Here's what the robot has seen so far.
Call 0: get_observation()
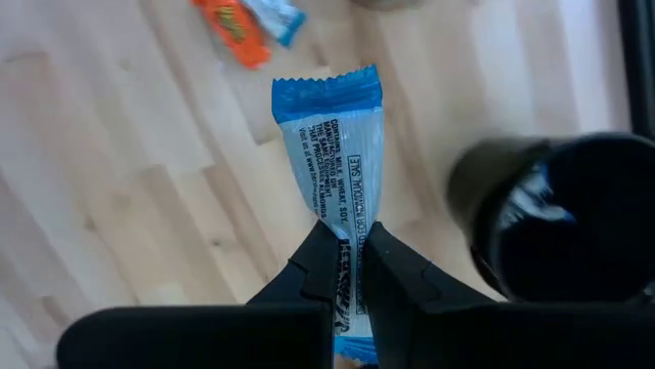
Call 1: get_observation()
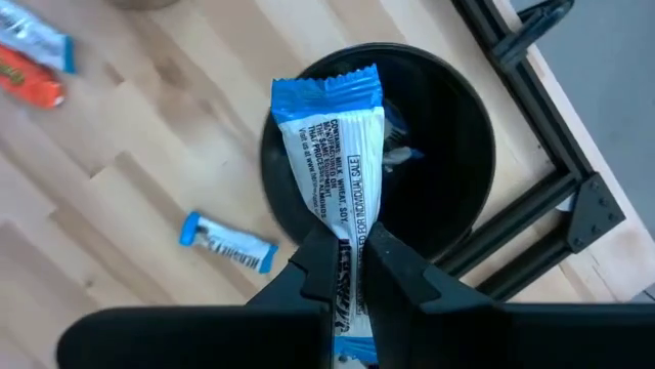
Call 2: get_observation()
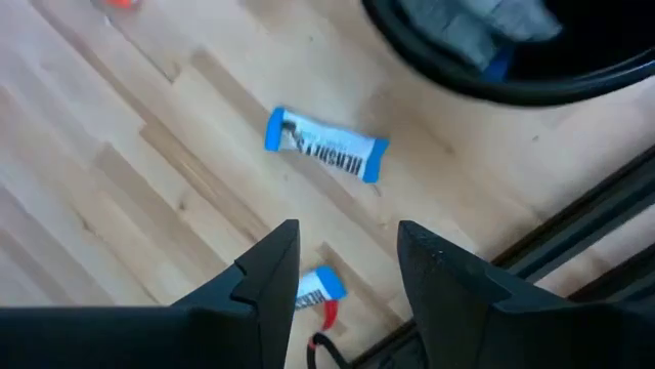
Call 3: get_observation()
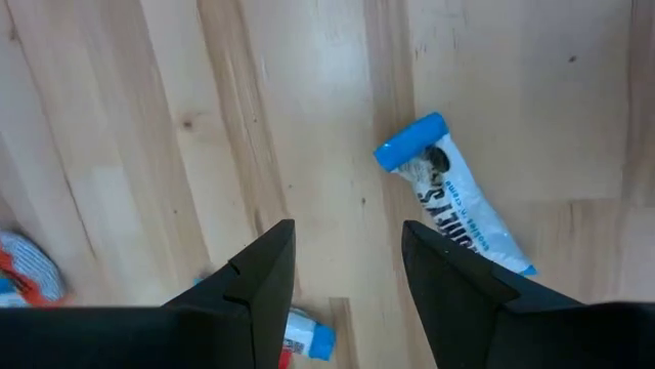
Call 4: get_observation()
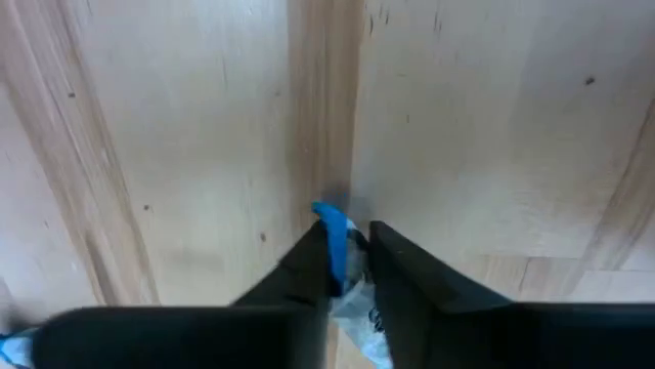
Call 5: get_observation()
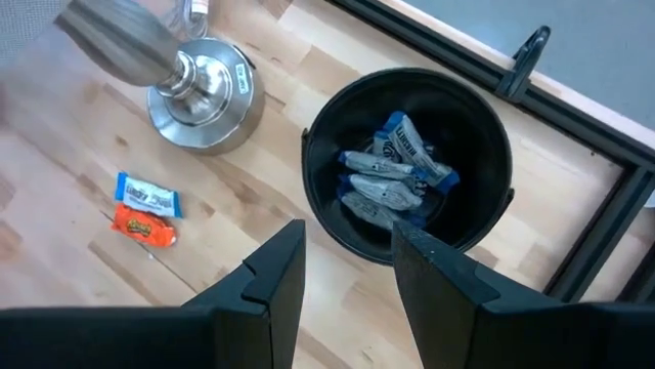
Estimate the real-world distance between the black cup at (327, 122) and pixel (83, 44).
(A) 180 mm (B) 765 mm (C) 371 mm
A
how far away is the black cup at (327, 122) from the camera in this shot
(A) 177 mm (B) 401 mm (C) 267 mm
C
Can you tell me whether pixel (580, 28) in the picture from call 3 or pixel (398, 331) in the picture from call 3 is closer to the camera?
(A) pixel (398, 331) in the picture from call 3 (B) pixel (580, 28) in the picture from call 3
B
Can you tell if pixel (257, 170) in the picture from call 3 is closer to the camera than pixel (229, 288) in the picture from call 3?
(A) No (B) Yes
A
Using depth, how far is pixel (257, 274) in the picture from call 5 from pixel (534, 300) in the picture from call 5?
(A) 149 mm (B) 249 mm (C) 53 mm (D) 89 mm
C
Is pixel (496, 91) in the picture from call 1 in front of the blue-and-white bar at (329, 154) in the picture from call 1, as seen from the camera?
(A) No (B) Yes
A
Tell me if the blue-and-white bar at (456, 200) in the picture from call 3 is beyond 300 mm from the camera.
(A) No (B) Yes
A
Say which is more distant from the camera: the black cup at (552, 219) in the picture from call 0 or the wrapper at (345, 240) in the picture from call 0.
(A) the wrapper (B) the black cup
B
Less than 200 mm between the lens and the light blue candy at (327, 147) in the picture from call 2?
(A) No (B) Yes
A
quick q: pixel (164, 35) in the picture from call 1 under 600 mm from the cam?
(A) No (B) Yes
B
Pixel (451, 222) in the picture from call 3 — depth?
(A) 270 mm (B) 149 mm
B
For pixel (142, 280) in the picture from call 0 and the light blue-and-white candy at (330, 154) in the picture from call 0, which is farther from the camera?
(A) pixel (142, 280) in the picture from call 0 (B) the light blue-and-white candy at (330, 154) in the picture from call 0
A
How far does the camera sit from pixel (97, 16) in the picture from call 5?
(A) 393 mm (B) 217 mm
B
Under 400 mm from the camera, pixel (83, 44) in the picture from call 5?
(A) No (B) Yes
B
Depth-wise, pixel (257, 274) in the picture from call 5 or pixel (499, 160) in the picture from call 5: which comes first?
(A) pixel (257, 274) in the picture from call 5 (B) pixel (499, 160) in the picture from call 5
A
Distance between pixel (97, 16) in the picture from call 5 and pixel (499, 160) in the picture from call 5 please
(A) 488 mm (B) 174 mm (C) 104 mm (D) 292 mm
D
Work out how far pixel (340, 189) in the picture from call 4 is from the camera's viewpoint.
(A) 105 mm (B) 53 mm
A
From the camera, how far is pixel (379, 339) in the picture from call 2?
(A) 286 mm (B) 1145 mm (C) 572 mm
A
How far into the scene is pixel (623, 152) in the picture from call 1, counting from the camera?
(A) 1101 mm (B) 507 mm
A
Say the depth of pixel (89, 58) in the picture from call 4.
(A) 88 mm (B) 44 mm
A
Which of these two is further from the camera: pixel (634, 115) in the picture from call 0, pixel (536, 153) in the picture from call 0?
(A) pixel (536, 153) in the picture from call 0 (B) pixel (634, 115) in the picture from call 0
B
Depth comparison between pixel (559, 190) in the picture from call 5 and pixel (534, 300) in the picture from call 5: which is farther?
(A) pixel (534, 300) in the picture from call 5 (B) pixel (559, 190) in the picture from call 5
B
